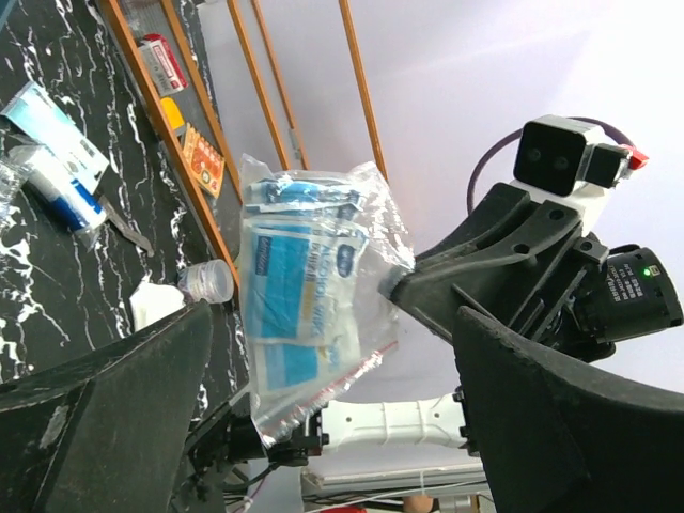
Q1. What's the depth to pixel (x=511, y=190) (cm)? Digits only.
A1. 25.3

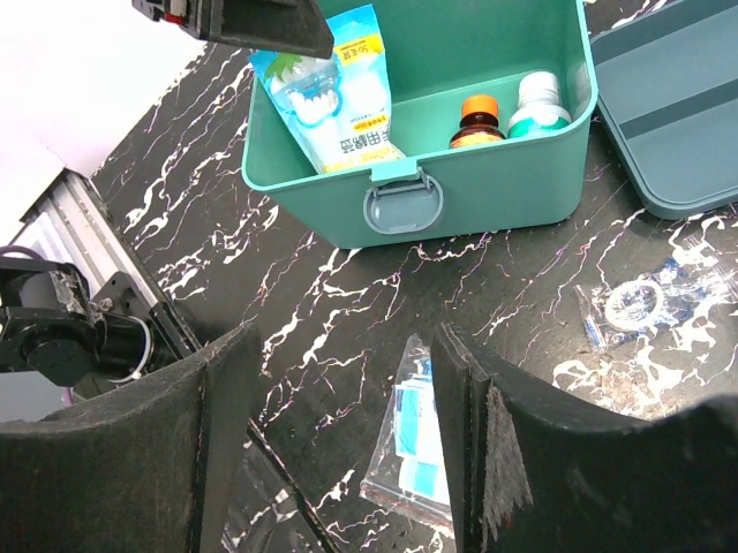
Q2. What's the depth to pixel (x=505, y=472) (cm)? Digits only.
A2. 7.6

